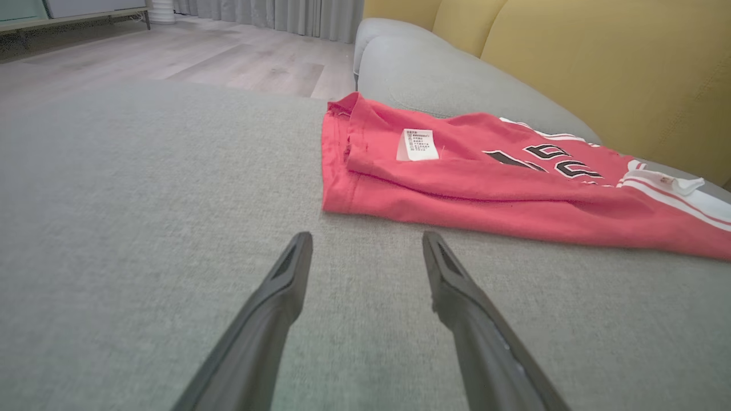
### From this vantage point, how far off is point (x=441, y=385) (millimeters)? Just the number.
127

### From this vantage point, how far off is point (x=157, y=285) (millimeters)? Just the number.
136

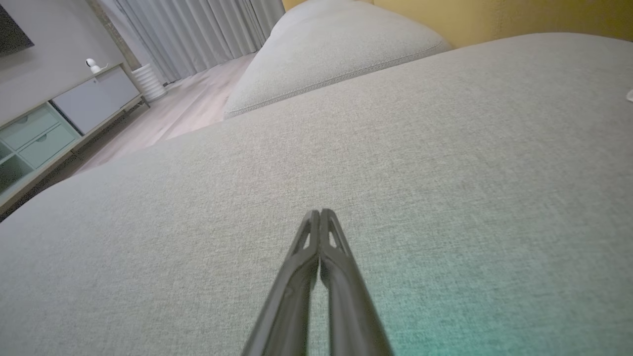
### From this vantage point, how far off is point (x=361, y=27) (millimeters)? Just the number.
633

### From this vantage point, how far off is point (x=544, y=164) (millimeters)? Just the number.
147

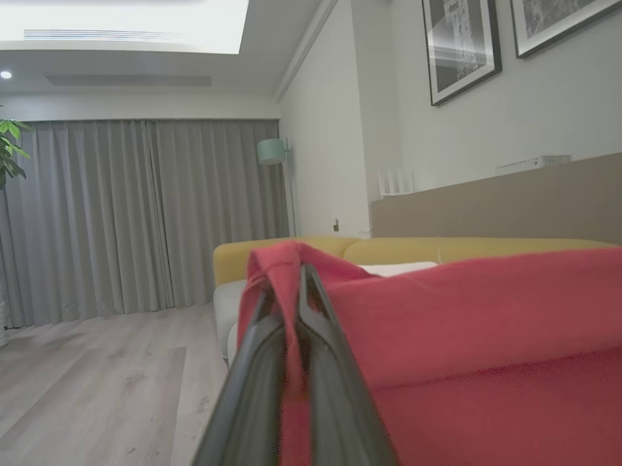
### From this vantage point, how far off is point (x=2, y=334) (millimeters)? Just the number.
2265

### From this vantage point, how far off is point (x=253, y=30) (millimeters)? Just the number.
2569

